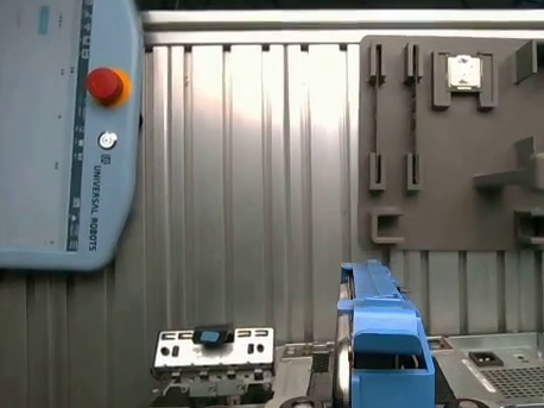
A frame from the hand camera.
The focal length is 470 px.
What width must the gripper clear to close on the round knob @ (105, 85)? A rough figure will do.
30mm
